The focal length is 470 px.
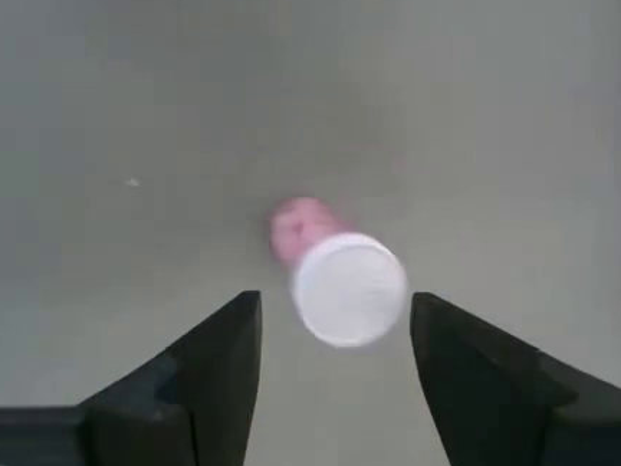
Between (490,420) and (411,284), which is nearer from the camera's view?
(490,420)

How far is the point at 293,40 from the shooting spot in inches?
5.32

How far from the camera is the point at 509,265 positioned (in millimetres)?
189

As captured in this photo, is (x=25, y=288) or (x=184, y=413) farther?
(x=25, y=288)

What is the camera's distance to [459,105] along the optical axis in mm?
161

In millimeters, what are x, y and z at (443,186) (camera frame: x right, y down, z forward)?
(47, -17, 167)

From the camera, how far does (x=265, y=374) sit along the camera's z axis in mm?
160

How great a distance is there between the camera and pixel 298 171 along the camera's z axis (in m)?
0.146

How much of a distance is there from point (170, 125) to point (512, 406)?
10.7cm

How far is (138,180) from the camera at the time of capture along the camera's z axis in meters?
0.129

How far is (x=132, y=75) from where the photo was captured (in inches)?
4.80

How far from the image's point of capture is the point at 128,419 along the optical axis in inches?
1.65

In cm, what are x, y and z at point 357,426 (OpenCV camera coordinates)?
(1.8, 7.5, 18.1)

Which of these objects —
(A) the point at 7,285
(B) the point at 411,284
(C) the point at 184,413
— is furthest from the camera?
(B) the point at 411,284

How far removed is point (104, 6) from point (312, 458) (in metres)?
0.166

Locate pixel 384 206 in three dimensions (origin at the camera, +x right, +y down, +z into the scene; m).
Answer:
(0.025, -0.009, 0.160)

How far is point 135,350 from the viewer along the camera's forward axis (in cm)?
14.1

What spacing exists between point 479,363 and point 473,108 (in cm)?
11.4

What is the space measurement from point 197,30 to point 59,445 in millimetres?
115

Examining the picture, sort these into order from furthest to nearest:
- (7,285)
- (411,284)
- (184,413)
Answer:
1. (411,284)
2. (7,285)
3. (184,413)

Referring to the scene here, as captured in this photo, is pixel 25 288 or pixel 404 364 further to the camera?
pixel 404 364

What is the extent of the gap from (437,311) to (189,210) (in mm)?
78

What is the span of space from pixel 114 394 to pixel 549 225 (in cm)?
17.9
